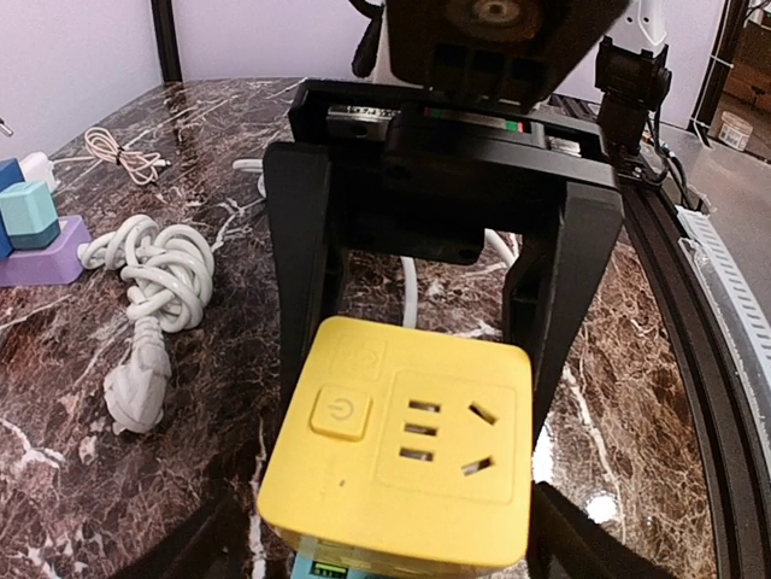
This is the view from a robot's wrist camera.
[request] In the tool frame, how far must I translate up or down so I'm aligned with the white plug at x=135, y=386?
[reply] Down by 2.1 cm.
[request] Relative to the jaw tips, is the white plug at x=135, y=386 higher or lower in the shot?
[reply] Higher.
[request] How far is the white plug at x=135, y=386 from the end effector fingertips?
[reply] 13.6 cm.
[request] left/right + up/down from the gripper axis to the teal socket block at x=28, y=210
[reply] Left by 24.5 cm, up by 5.2 cm.
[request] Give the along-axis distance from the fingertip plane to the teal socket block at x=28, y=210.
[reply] 15.3 cm.
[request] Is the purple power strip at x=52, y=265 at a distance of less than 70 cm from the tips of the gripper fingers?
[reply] Yes.
